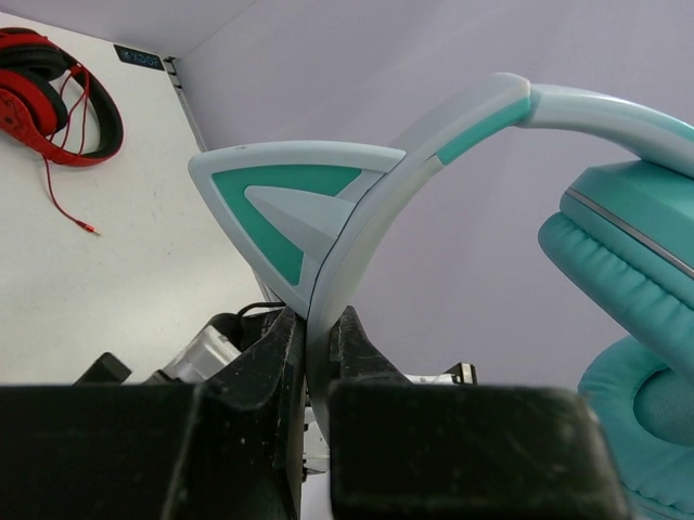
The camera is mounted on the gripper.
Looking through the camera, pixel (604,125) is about 9.8 centimeters away.
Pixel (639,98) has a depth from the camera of 64.4 centimeters.
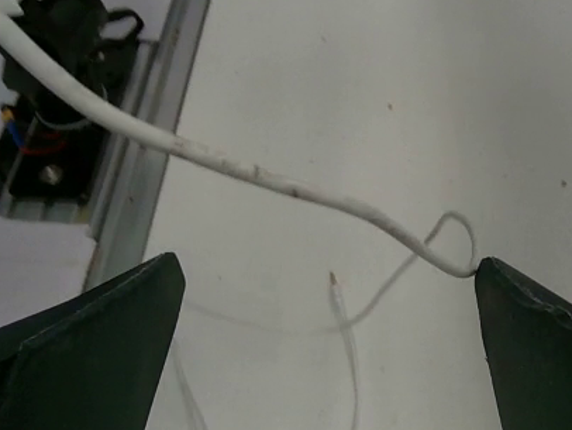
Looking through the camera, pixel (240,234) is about 48.7 centimeters away.
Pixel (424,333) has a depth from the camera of 43.0 centimeters.
